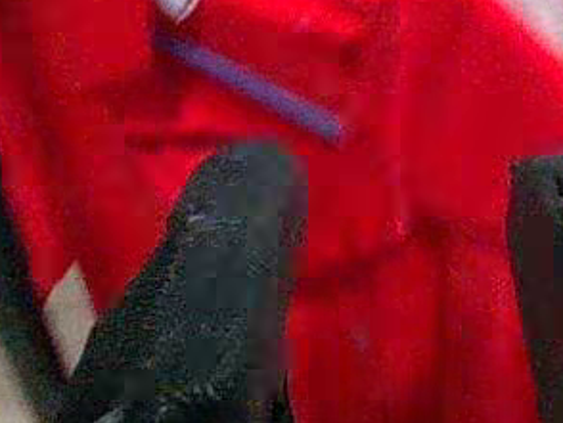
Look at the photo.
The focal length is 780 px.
Of the two, the surface at column 445, row 230 and the surface at column 117, row 196, which is closest to the camera?
Answer:
the surface at column 445, row 230
Say the depth of the surface at column 347, row 247. Round it.
Answer:
26 centimetres
Give the depth of the surface at column 282, row 69 relative to the camera. Round it.
Answer:
24 centimetres
How far back from the lens is the surface at column 226, row 205? Round it.
Answer:
8 centimetres
Along the viewing direction, how far away is the surface at column 397, row 299? Round it.
Answer:
25 centimetres
What depth would a depth sensor at the camera report for the surface at column 376, row 56? Round it.
Answer:
22 centimetres
